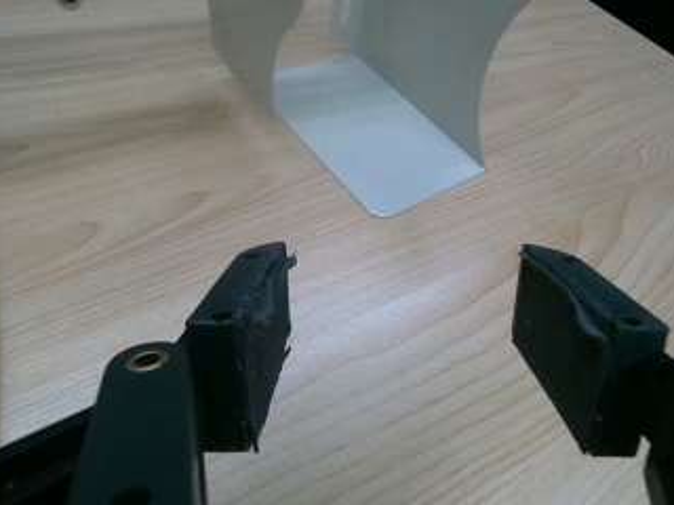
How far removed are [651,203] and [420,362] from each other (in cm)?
20.2

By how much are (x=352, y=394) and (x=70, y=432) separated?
12.5cm

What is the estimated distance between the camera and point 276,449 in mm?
163

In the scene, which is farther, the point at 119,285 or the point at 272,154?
the point at 272,154

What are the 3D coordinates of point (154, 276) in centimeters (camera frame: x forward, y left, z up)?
(19.8, 7.7, -1.0)

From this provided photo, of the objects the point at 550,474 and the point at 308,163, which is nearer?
the point at 550,474

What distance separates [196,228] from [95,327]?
61 millimetres

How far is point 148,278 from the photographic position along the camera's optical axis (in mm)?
197

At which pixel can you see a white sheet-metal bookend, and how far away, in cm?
[386,127], 28.2 cm

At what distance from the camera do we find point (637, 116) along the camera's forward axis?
13.46 inches

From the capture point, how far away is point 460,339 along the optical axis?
0.657 ft

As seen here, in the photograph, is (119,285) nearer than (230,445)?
No

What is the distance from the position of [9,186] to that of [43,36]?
128 mm

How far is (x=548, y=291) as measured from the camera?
8.6cm

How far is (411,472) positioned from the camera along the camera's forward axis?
16.4cm

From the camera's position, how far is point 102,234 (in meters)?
0.21

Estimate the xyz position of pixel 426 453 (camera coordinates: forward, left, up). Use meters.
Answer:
(0.168, -0.033, -0.075)

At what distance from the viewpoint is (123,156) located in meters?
0.24
